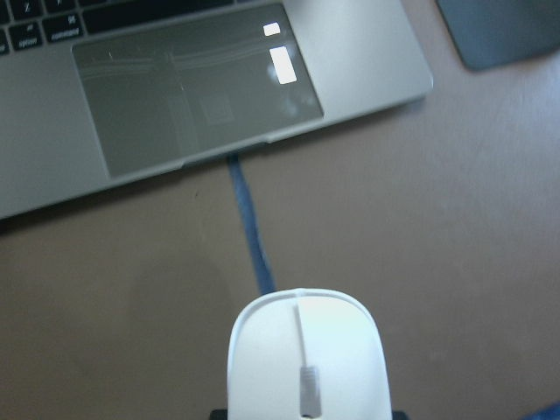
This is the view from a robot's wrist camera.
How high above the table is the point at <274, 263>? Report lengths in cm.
It's 0.0 centimetres up.
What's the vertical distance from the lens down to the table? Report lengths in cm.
The camera is at 24.1 centimetres.
